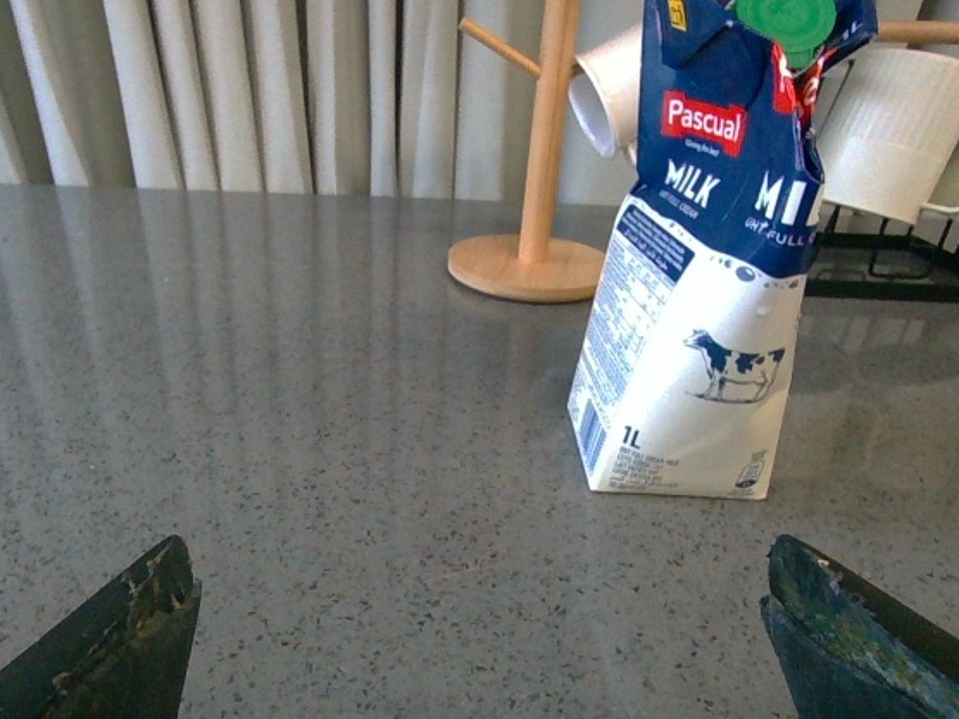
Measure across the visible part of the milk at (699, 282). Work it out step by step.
Physical size ≈ 17.0 cm
Opposite edges: (660, 493), (748, 27)
Size in the image = √((748 − 660)² + (493 − 27)²) = 474 px
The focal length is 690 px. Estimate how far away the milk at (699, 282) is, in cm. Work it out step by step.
Distance = focal length × physical size ÷ size in the image = 690 × 17.0 ÷ 474 = 24.7 cm
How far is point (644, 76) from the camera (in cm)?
26.3
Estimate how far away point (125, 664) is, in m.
0.078
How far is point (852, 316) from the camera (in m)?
0.491
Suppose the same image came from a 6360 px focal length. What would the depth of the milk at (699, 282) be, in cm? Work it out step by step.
Distance = focal length × physical size ÷ size in the image = 6360 × 17.0 ÷ 474 = 228.1 cm
